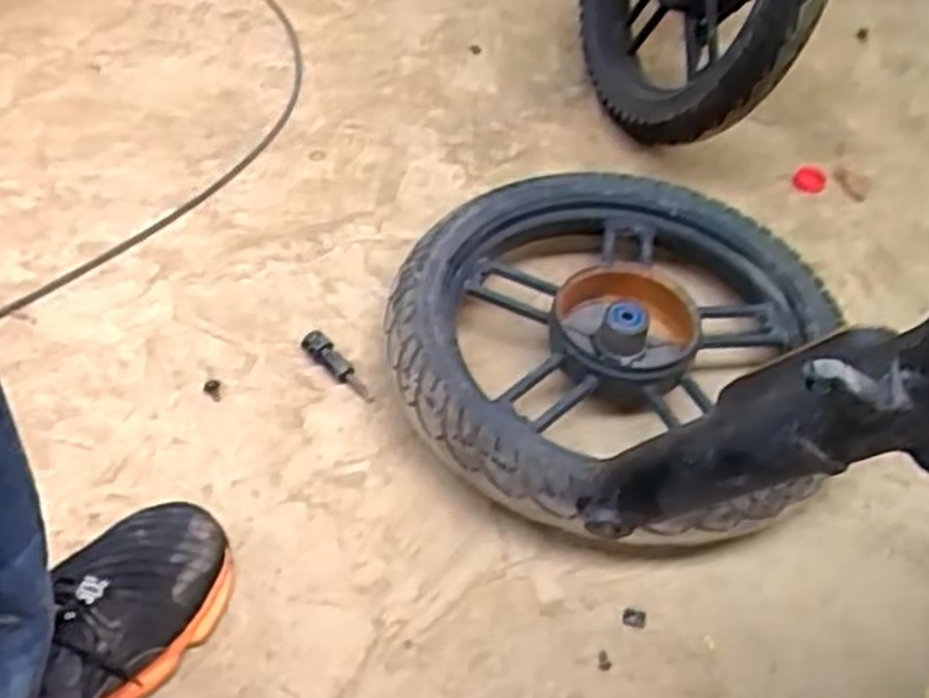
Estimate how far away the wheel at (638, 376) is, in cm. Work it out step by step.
Opposite edges: (385, 325), (842, 325)
True size ≈ 38.2 cm
Size in the image = 842 − 385 = 457 px
Focal length ≈ 940 px
Distance from the camera = focal length × true size / size in the image = 940 × 38.2 / 457 = 78.6 cm
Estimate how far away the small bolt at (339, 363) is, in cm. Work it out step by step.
Opposite edges: (306, 334), (372, 400)
True size ≈ 7.9 cm
Size in the image = √((372 − 306)² + (400 − 334)²) = 93 px
Distance from the camera = focal length × true size / size in the image = 940 × 7.9 / 93 = 79.8 cm
